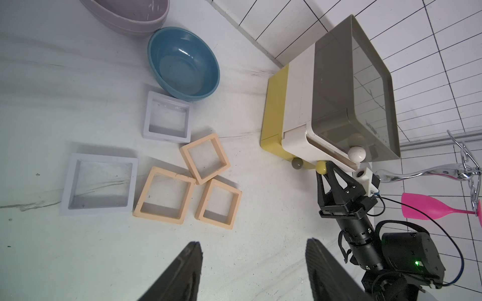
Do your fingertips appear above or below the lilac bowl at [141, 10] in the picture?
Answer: below
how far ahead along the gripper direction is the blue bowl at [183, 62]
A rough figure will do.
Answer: roughly 29 centimetres
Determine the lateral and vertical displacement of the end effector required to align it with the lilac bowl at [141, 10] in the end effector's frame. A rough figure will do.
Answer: 18 centimetres left, 16 centimetres up
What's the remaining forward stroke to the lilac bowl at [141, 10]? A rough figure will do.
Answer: roughly 29 centimetres
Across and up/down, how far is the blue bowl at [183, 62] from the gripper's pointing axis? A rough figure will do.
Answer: 12 centimetres left, 8 centimetres up
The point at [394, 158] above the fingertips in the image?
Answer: yes
